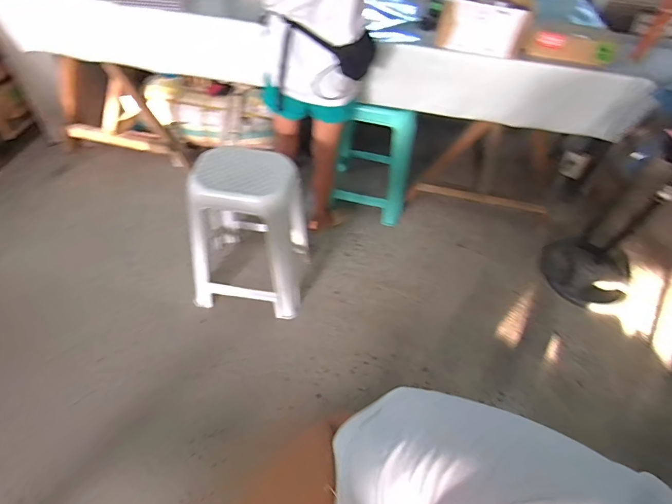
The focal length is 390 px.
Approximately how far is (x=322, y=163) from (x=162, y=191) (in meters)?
1.235

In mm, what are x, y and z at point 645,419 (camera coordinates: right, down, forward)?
(1255, 679, 1573)

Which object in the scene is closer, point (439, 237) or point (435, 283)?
point (435, 283)

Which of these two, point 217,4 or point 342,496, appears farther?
point 217,4

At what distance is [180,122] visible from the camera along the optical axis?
2110 mm

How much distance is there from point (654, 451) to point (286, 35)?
2.052 metres

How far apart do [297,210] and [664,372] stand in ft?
5.944

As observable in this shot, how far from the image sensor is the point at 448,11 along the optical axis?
1.374 m

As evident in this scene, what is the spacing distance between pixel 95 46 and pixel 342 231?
1516mm

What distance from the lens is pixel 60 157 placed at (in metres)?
2.285

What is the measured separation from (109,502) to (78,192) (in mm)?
1766

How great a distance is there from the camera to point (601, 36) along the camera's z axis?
189.1cm

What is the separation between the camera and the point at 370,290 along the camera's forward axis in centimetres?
182.9

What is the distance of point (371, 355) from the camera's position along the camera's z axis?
62.74 inches

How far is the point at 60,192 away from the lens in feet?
7.420

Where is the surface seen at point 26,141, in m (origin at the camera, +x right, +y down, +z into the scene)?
(-1.823, -0.650, 2.292)

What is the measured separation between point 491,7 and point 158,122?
65.00 inches

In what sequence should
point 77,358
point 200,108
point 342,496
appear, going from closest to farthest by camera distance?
point 342,496 → point 77,358 → point 200,108

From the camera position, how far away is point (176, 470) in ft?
4.181

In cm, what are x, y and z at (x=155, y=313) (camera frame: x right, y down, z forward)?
(-74.1, 25.5, 159.4)

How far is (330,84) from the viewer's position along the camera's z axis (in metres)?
1.243

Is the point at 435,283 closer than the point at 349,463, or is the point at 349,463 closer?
the point at 349,463

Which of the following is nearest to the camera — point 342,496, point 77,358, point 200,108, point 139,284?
point 342,496
